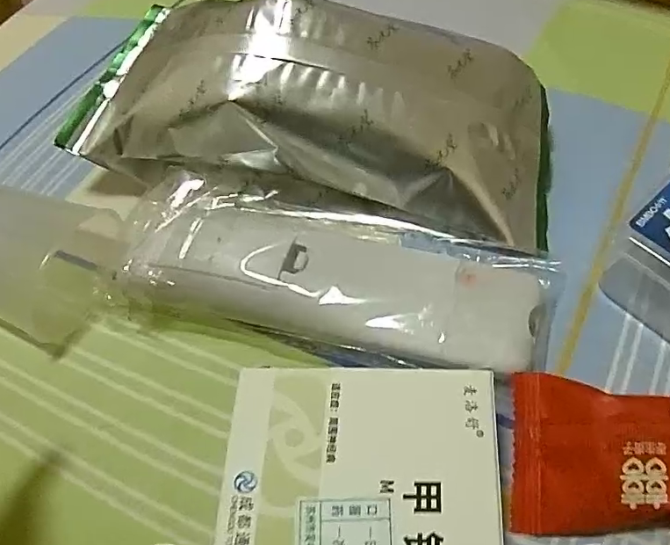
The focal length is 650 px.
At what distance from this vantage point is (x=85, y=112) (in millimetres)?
258

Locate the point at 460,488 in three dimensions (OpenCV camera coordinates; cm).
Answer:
(3.1, 5.2, 15.2)

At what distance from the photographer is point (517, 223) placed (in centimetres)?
22.7

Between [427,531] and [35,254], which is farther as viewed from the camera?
[35,254]

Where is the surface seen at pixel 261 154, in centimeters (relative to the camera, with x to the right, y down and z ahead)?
(-2.6, -4.3, 23.2)

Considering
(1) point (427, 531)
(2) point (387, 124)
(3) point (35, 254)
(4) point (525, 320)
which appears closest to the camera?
(1) point (427, 531)

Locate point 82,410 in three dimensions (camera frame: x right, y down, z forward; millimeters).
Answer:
(-84, 43, 204)

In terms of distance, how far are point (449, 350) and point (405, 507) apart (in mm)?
57

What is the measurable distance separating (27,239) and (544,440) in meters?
0.21

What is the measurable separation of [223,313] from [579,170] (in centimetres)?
15.1

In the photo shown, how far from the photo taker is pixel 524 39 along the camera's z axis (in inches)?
12.71

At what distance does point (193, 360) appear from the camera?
8.36 inches

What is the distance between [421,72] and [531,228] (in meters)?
0.07

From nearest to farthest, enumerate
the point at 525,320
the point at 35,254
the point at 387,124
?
the point at 525,320, the point at 387,124, the point at 35,254

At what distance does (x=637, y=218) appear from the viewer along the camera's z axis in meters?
0.19

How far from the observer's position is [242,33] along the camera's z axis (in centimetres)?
23.9

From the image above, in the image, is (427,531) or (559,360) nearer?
(427,531)

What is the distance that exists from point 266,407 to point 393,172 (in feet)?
0.32

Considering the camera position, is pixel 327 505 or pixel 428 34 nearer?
pixel 327 505

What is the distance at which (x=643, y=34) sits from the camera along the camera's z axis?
0.33m

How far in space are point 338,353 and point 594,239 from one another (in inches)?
4.08

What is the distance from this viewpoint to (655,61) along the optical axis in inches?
12.12

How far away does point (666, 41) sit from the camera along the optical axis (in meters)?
0.32
